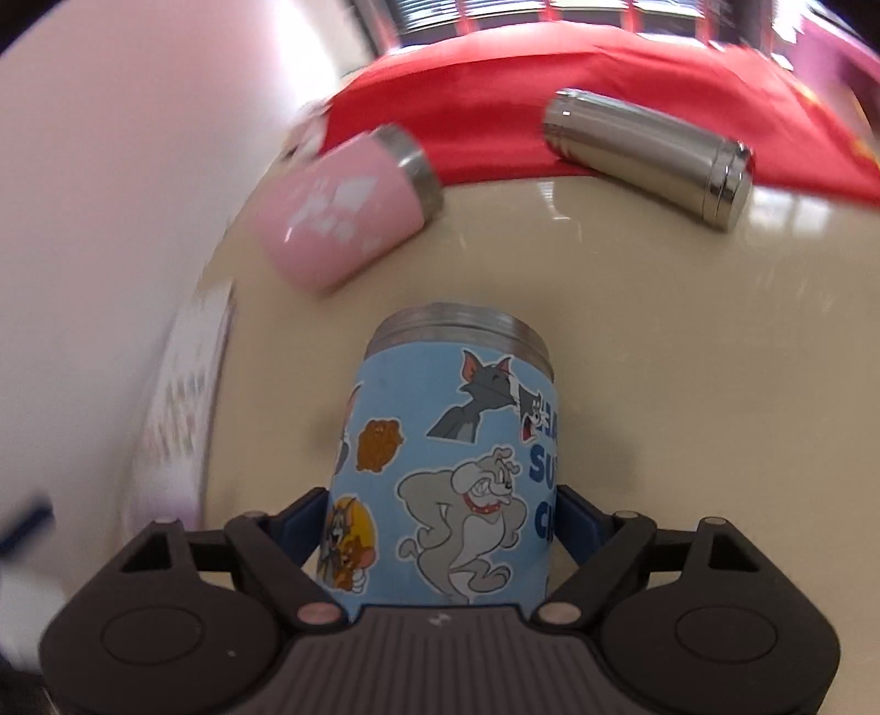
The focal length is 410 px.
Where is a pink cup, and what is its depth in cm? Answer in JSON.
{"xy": [325, 219], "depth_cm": 22.7}
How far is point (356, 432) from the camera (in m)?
0.116
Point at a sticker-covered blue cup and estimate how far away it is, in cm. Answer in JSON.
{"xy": [444, 485], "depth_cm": 10.0}
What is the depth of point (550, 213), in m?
0.262
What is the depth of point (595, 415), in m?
0.192
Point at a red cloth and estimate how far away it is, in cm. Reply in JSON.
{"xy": [472, 98], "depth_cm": 33.1}
